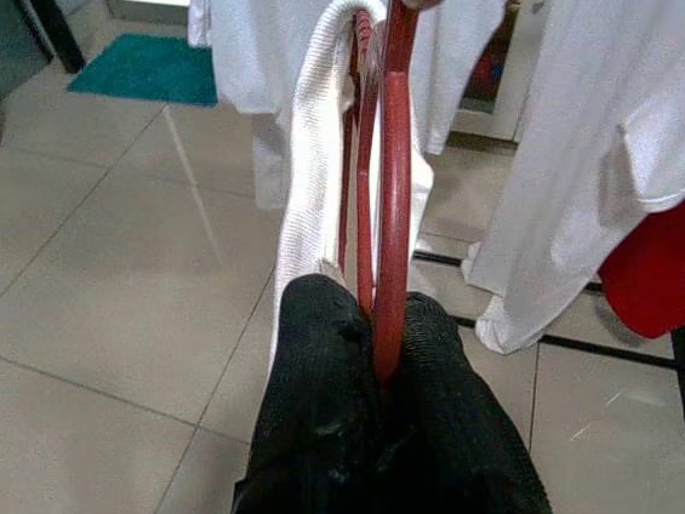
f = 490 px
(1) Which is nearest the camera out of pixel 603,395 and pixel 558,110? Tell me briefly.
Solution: Pixel 558,110.
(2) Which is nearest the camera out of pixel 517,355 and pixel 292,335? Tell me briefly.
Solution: Pixel 292,335.
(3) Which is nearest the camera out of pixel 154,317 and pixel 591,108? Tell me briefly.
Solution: Pixel 591,108.
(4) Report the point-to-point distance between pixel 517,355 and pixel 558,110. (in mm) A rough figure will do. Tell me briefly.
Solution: ~476 millimeters
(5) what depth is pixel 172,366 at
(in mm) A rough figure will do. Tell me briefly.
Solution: Estimated at 926 millimeters.
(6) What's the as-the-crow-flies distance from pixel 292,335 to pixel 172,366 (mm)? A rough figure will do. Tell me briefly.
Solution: About 933 millimeters apart.
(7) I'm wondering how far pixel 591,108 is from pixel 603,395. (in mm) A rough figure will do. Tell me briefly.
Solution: Roughly 555 millimeters in a straight line.
